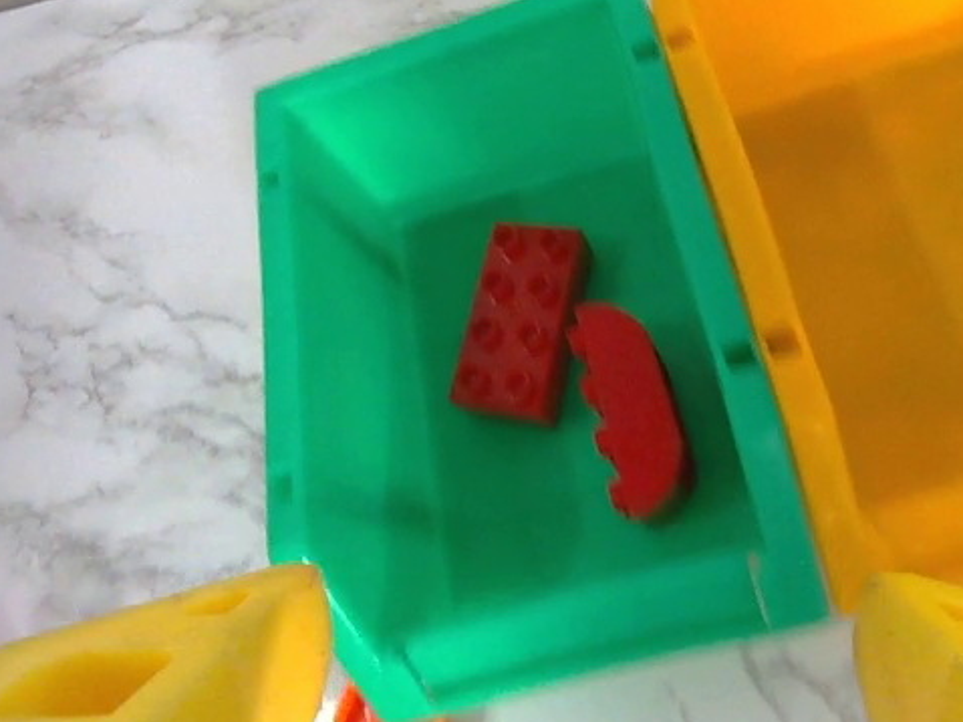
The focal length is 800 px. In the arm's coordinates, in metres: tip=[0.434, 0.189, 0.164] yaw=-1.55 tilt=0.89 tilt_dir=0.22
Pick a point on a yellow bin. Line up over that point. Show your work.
Yellow bin: pixel (951, 218)
Spot straight below the gripper: (707, 645)
Gap right in the image ≈ 0.083 m
Gap up in the image ≈ 0.125 m
Image right, in the arm's axes = (cos(yaw), sin(yaw)) = (cos(-1.55), sin(-1.55)) = (0.021, -1.000)
Image up, in the arm's axes = (-sin(yaw), cos(yaw)) = (1.000, 0.021)
Move = gap right × image right + gap up × image up = 0.083 × (0.021, -1.000) + 0.125 × (1.000, 0.021) = (0.127, -0.080) m
Goal = tip + move = (0.434, 0.189) + (0.127, -0.080) = (0.561, 0.109) m
Length of the move = √(0.127² + (-0.080)²) = 0.150 m
Lined up before the move (within 0.02 m)? 0.150 ≥ 0.02, so no
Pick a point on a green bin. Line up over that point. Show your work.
Green bin: pixel (329, 420)
Spot straight below the gripper: (707, 645)
Gap right in the image ≈ -0.090 m
Gap up in the image ≈ 0.054 m
Image right, in the arm's axes = (cos(yaw), sin(yaw)) = (cos(-1.55), sin(-1.55)) = (0.021, -1.000)
Image up, in the arm's axes = (-sin(yaw), cos(yaw)) = (1.000, 0.021)
Move = gap right × image right + gap up × image up = -0.090 × (0.021, -1.000) + 0.054 × (1.000, 0.021) = (0.052, 0.091) m
Goal = tip + move = (0.434, 0.189) + (0.052, 0.091) = (0.486, 0.280) m
Length of the move = √(0.052² + 0.091²) = 0.105 m
Lined up before the move (within 0.02 m)? 0.105 ≥ 0.02, so no
